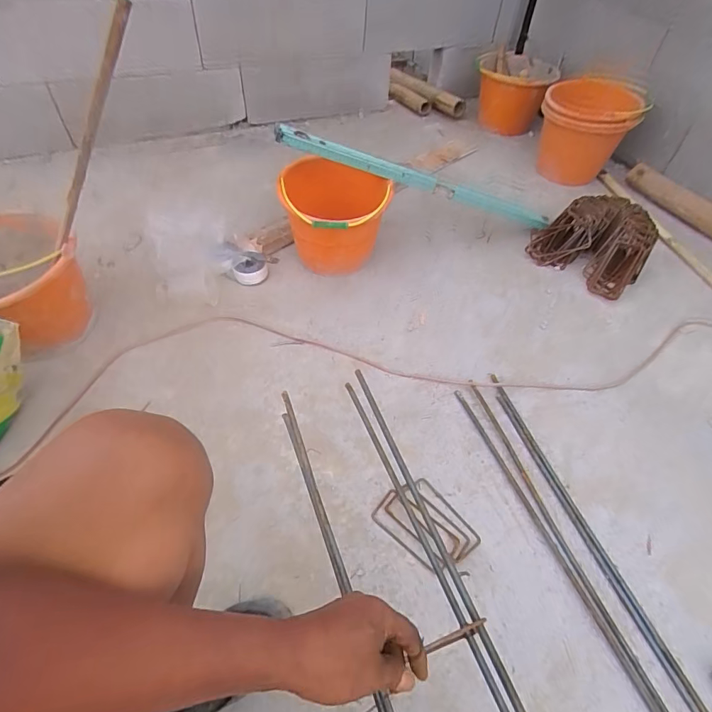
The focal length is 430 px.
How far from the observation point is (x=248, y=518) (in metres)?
0.768

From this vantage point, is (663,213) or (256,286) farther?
(663,213)

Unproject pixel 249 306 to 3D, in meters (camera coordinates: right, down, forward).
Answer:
(-0.277, -0.128, 1.111)

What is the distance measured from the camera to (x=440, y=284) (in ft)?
3.853

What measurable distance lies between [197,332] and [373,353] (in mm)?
444

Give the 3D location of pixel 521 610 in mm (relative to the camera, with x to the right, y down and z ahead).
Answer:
(268, 413, 693)

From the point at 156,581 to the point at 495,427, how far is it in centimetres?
73.0

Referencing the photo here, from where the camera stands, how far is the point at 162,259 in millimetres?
1171

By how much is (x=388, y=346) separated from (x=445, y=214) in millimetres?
519

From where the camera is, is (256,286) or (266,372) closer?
(266,372)

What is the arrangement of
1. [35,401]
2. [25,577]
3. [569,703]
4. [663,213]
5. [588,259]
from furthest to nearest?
[663,213]
[588,259]
[35,401]
[569,703]
[25,577]

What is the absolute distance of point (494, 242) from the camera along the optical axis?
1.296m

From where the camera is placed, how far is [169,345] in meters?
1.068

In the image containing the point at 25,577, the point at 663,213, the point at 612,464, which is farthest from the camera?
the point at 663,213

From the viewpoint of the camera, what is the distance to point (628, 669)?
2.089 ft

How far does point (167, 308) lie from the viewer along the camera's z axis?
1.120m

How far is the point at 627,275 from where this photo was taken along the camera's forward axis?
1.191 metres

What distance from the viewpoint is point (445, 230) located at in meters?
1.321

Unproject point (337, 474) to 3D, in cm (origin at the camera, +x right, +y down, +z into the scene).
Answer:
(-3.5, 22.9, 82.9)

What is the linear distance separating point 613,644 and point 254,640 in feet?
2.077

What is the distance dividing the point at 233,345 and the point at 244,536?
0.465 m

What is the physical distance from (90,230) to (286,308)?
96.9 centimetres

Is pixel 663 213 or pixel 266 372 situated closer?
pixel 266 372
